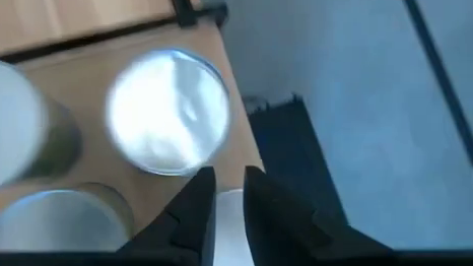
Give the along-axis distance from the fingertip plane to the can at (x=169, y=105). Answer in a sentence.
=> Measured along the approach axis, the fingertips are short of the can at (x=169, y=105) by 3.1 inches.
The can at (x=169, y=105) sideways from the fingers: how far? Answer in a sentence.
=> Measured sideways from the fingers, the position of the can at (x=169, y=105) is 1.0 inches left.
